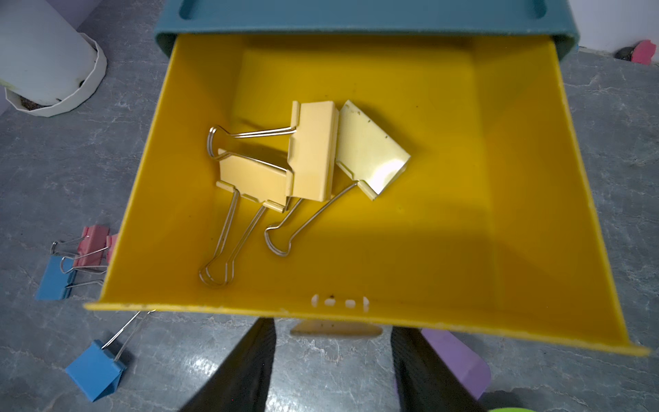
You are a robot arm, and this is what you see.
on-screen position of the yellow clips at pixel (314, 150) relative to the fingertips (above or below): above
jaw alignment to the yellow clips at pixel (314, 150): left by 1.0 cm and up by 5.4 cm
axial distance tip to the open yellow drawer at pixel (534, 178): 3.9 cm
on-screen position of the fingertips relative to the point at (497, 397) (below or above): above
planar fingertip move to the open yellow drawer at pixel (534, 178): right by 9.4 cm and up by 4.8 cm
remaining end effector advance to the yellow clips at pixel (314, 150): 6.4 cm
